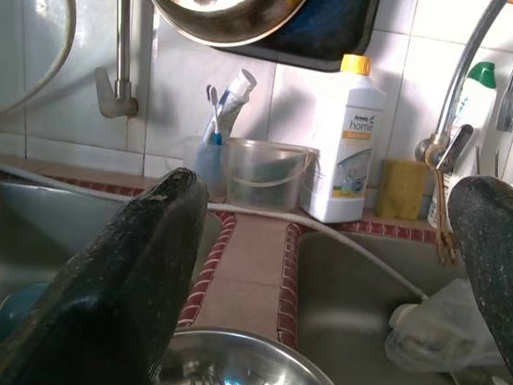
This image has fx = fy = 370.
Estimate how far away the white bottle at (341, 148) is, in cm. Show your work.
Actual span ~ 22.3 cm
Edges: (326, 223), (360, 57)
Apparent span = sqrt((360 - 326)**2 + (223 - 57)**2) = 169 px
Distance = focal length * actual span / apparent span = 370 * 22.3 / 169 = 48.8 cm
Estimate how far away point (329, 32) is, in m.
0.501
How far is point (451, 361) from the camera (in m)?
0.412
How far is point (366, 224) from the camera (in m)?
0.535
